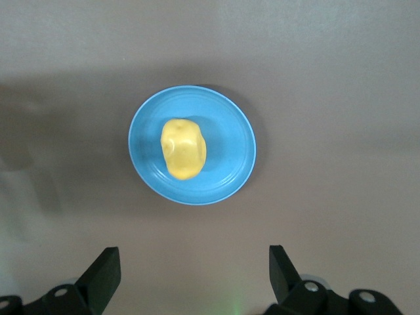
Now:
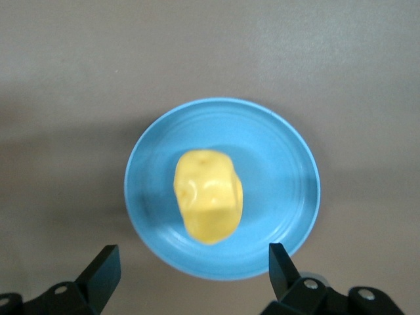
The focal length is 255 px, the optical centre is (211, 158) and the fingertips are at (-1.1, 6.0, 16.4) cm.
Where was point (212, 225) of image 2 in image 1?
[183, 168]
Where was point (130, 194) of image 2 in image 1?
[132, 145]
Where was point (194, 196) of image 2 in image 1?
[172, 149]
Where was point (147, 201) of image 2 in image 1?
[144, 150]
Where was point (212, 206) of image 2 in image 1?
[183, 156]
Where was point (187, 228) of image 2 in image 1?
[168, 168]
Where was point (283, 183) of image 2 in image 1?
[234, 144]
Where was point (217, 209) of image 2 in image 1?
[186, 158]
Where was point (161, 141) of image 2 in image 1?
[153, 111]
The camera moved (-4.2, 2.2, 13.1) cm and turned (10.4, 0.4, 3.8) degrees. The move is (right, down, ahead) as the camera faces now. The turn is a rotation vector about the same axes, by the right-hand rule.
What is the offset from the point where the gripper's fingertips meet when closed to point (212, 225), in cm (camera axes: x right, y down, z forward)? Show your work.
Same point in image 1: (183, 168)
Lens distortion: small
With the camera's turn undone = (183, 168) rotated by (-10.4, -0.4, -3.8) degrees = (183, 217)
Shift in x = 183 - 212 = -29 px
Pixels from centre = 183 - 211 = -28 px
Depth = (focal length * move right - pixels from centre * move ahead) / shift = (255 * (-4.2) - (-28) * 13.1) / (-29) = (-1071 - (-366.8)) / (-29) = -704.2 / (-29) = 24.3 cm
Right of the camera = (x - centre x) * depth / focal length = (212 - 211) * 24.3 / 255 = 0.1 cm
Down from the camera = (y - centre y) * depth / focal length = (225 - 158) * 24.3 / 255 = 6.4 cm
From the fingertips = (right, down, depth) - fingertips = (0.1, 6.4, 24.3) - (-1.1, 6.0, 16.4) = (1.2, 0.4, 7.9) cm
Would closing now pinch that exact spot? no
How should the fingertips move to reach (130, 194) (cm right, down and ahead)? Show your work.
Same point in image 1: (132, 145)
Lens distortion: small
With the camera's turn undone = (132, 145) rotated by (-10.4, -0.4, -3.8) degrees = (130, 197)
Shift in y = 197 - 194 = 3 px, too small to triangulate
Depth ≈ 27.8 cm
Right of the camera = (x - centre x) * depth / focal length = (130 - 211) * 27.8 / 255 = -8.8 cm
Down from the camera = (y - centre y) * depth / focal length = (194 - 158) * 27.8 / 255 = 3.9 cm
From the fingertips = (right, down, depth) - fingertips = (-8.8, 3.9, 27.8) - (-1.1, 6.0, 16.4) = (-7.7, -2.1, 11.4) cm
Would closing now pinch that exact spot? no
